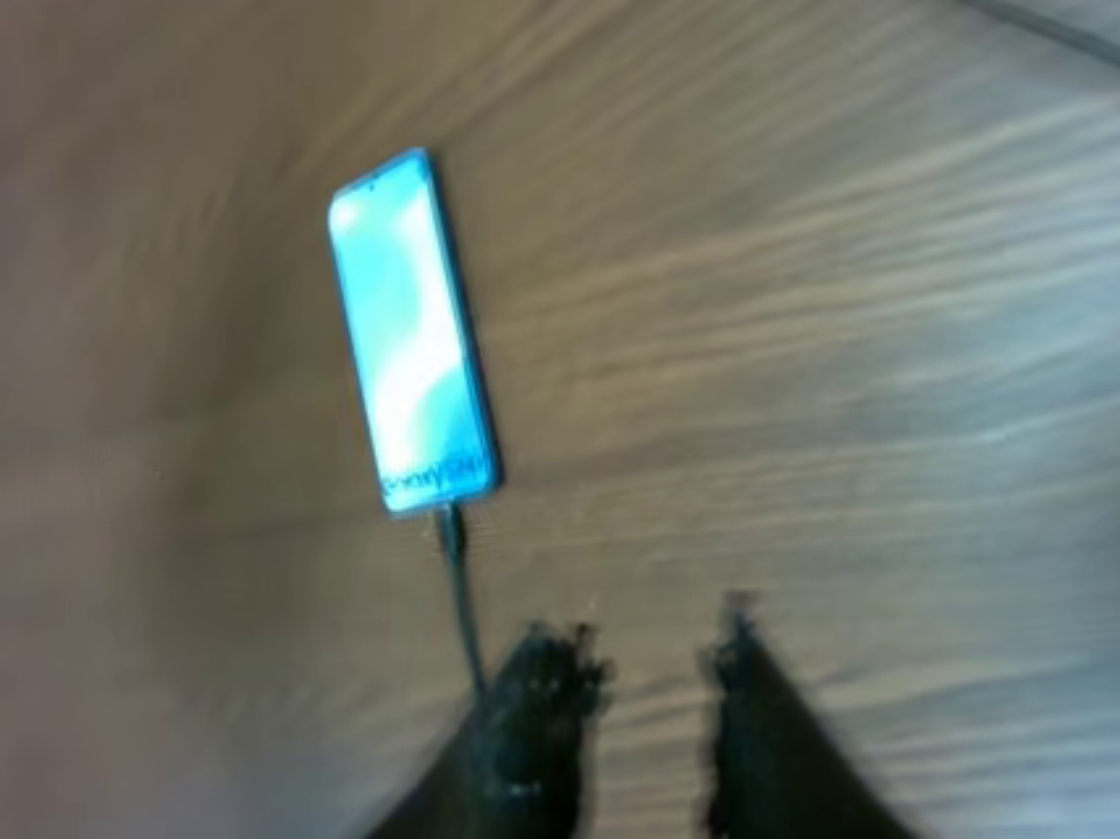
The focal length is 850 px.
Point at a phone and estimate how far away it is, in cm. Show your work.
Pixel: (397, 271)
Endpoints: (378, 171), (445, 502)
Span in the image = sqrt((445 - 378)^2 + (502 - 171)^2) = 338 px
True span: about 16.1 cm
Depth = focal length * true span / span in the image = 850 * 16.1 / 338 = 40.5 cm
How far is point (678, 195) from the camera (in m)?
0.330
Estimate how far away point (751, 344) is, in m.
0.316
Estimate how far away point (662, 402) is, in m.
0.337
